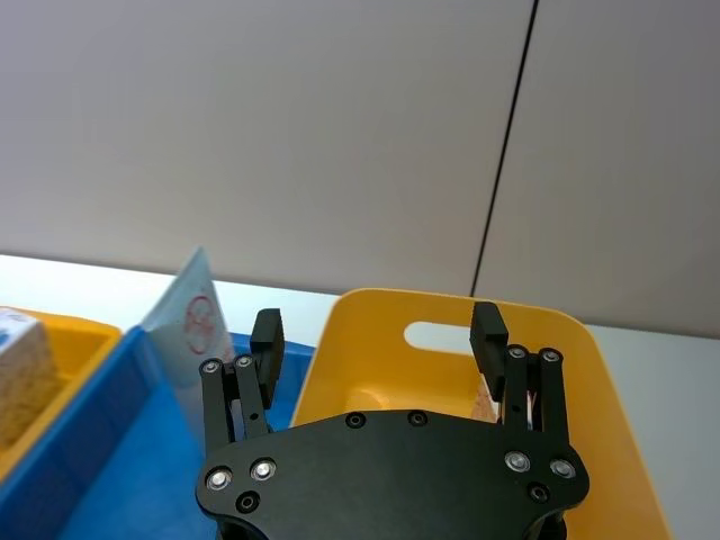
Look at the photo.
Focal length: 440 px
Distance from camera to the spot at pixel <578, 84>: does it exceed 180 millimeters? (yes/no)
yes
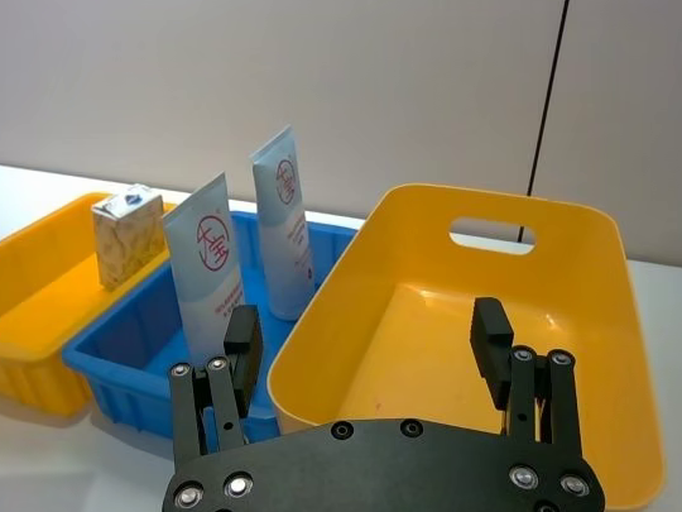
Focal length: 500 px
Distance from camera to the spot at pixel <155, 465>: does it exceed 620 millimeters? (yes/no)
no
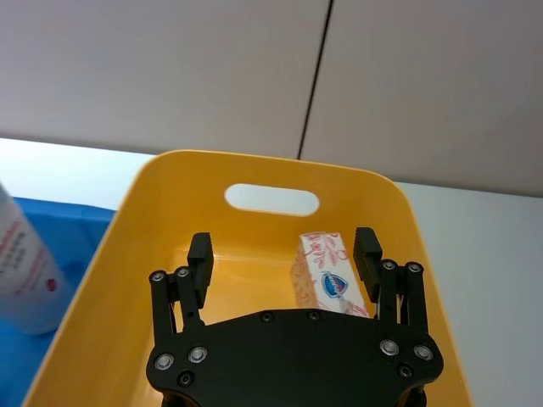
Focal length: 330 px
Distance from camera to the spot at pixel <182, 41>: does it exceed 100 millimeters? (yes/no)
yes
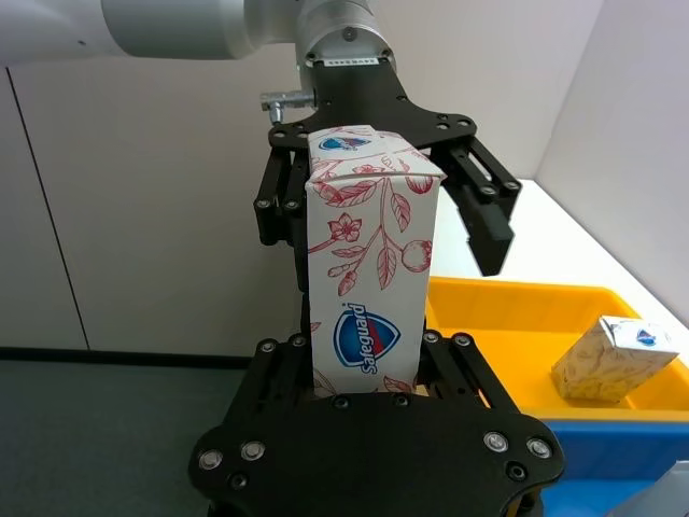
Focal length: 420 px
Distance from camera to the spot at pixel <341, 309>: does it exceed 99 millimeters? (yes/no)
yes
